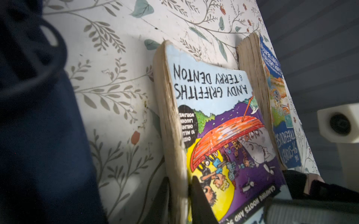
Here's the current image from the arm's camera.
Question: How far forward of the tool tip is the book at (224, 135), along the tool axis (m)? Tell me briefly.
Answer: About 0.037 metres along the axis.

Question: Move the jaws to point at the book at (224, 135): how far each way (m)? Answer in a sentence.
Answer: Move 0.044 metres to the right and 0.014 metres up to align with the book at (224, 135).

